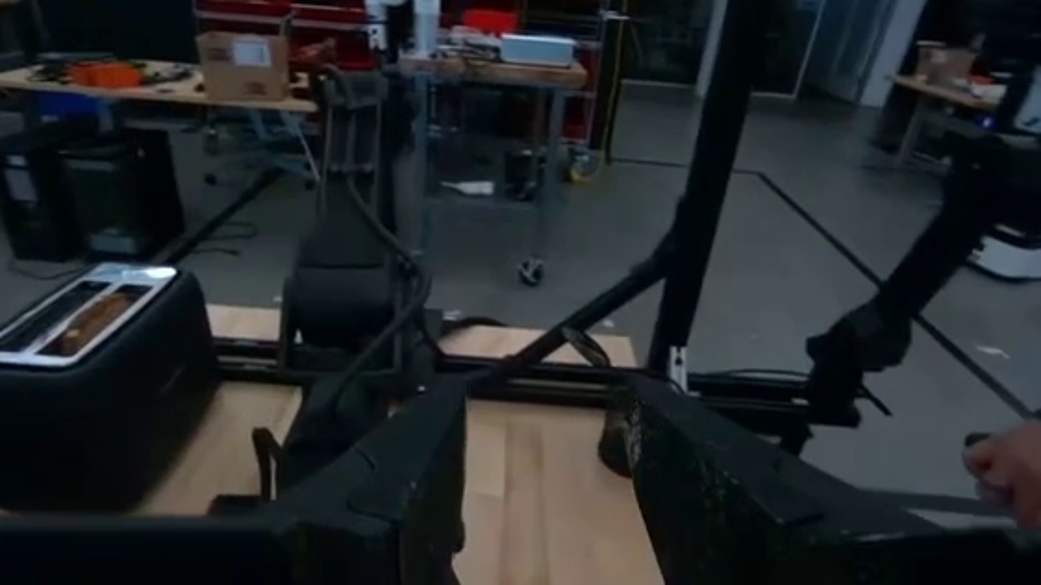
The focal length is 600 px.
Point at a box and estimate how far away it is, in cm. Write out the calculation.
Location: (245, 58)
Edge pixels: (200, 65), (288, 65)
Size in pixels = 288 - 200 = 88 px
Real size ≈ 37.5 cm
Depth = focal length × real size / size in pixels = 600 × 37.5 / 88 = 255.7 cm
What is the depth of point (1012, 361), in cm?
282.3
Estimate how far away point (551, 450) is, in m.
0.74
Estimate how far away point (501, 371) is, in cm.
79.8
